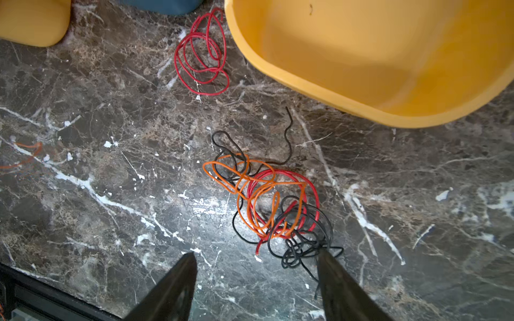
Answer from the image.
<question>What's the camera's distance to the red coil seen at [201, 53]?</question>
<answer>0.183 m</answer>
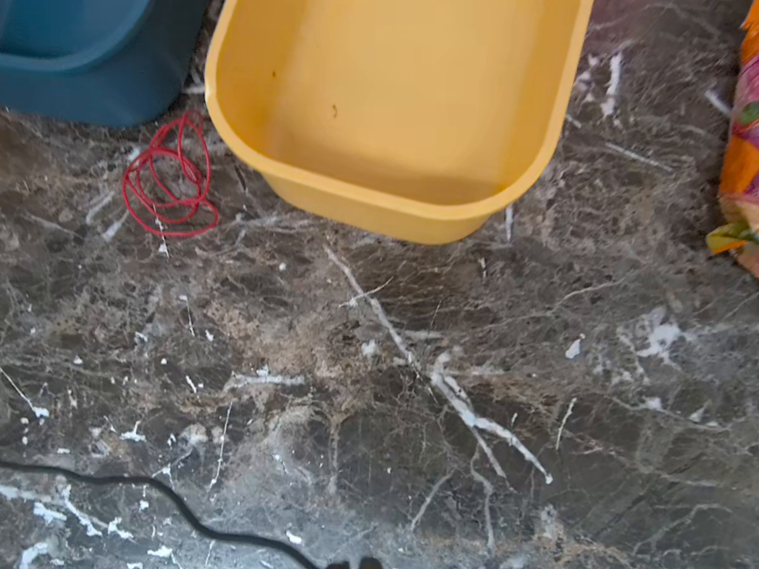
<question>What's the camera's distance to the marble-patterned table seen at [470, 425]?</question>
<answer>0.233 m</answer>
